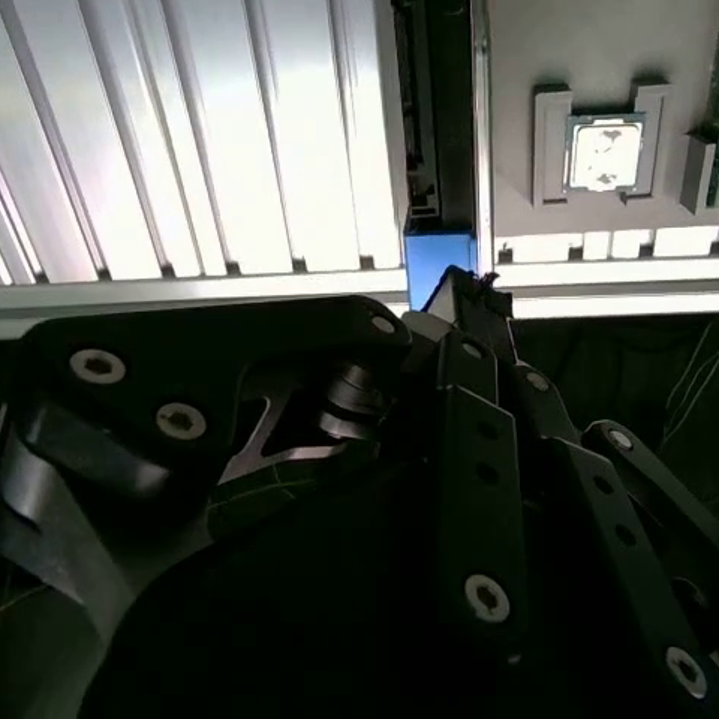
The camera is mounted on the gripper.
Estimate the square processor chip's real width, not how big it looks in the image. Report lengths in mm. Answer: 34 millimeters.
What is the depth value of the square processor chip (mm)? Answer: 284 millimeters.
